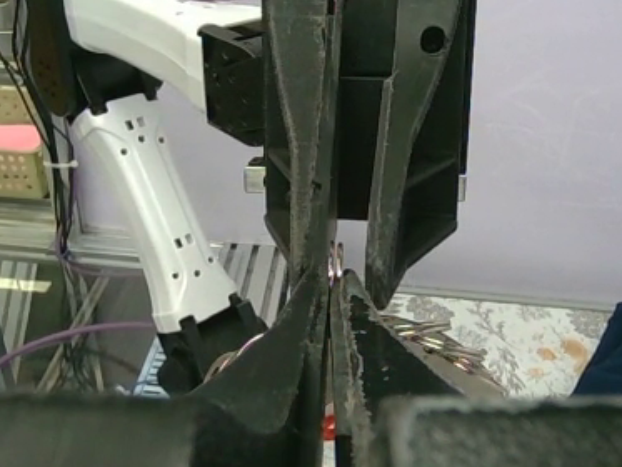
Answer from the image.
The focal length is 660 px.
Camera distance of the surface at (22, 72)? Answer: 76.6 cm.
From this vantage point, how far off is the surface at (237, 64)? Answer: 34.3 cm.
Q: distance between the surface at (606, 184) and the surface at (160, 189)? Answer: 56.3 cm.
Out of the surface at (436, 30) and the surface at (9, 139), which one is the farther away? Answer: The surface at (9, 139).
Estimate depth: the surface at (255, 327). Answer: 56.8 cm.
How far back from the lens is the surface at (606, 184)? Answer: 80.6 cm.
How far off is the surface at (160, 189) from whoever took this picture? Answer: 54.1 cm.
